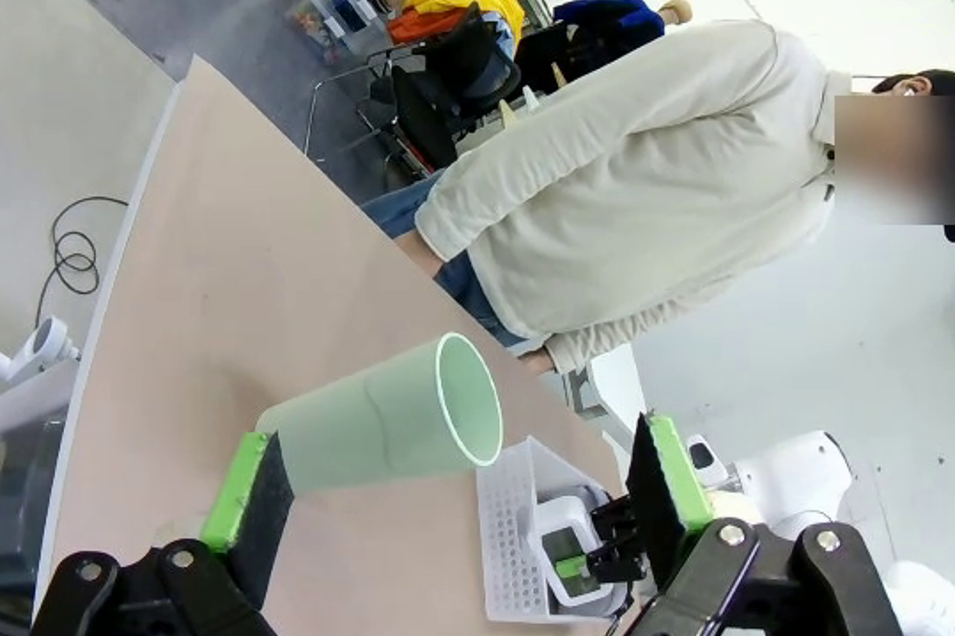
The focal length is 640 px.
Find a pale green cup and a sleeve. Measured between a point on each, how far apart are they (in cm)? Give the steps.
Pale green cup: pixel (415, 415), depth ~ 37.2 cm
Sleeve: pixel (702, 73), depth ~ 69.6 cm
Gap across the image ~ 46.8 cm
Depth gap = 69.6 - 37.2 = 32.4 cm
Total distance = sqrt(gap across the image**2 + depth gap**2) = sqrt(46.8**2 + 32.4**2) = 56.9 cm
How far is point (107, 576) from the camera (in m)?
0.09
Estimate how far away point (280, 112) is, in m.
2.33
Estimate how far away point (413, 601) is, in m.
0.53
